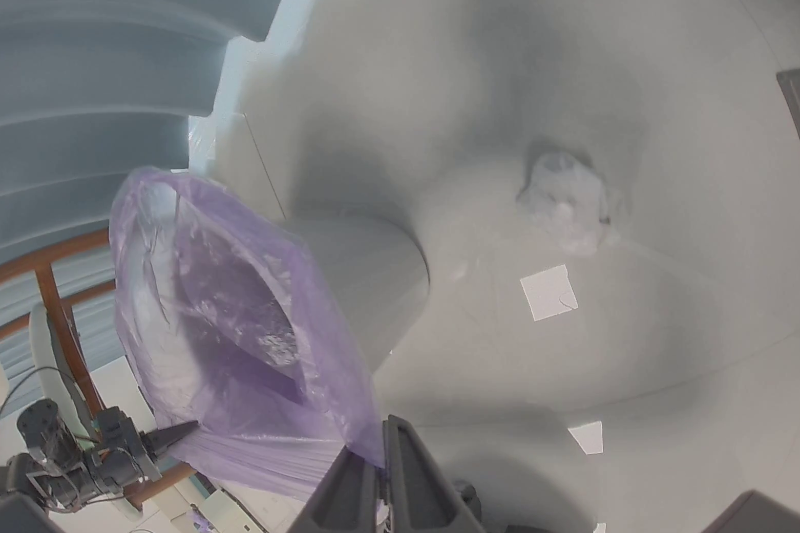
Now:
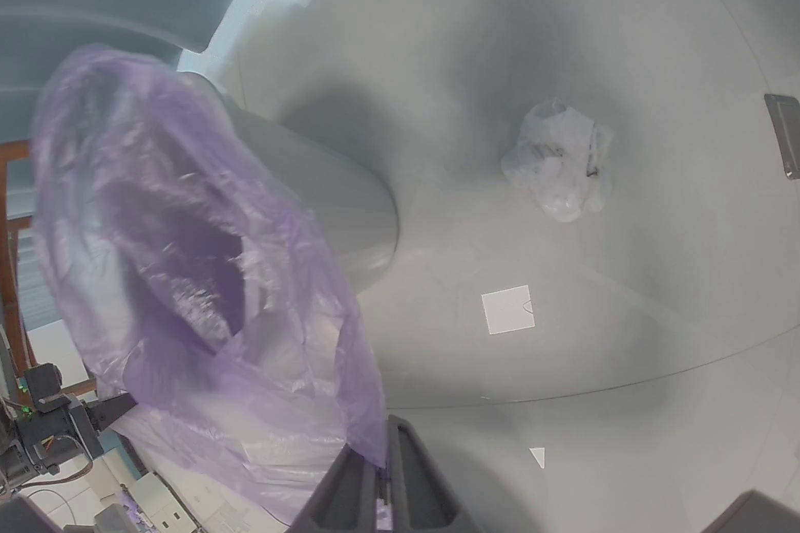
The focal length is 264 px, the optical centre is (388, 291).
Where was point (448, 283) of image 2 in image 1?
[482, 319]
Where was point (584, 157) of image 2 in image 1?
[595, 208]
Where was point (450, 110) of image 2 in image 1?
[462, 156]
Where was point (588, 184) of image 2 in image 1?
[602, 229]
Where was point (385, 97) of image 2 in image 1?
[397, 150]
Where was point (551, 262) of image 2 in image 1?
[575, 292]
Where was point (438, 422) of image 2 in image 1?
[487, 435]
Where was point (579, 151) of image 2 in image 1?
[590, 203]
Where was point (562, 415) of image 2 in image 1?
[598, 422]
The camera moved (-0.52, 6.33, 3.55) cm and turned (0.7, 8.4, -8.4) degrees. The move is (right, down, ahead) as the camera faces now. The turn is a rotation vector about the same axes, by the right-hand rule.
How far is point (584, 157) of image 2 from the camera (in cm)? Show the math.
Same point in image 1: (595, 208)
Lens distortion: too large to triangulate
Depth ≈ 17.0 cm
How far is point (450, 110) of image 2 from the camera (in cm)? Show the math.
Same point in image 1: (462, 156)
Lens distortion: too large to triangulate
Depth ≈ 26.3 cm
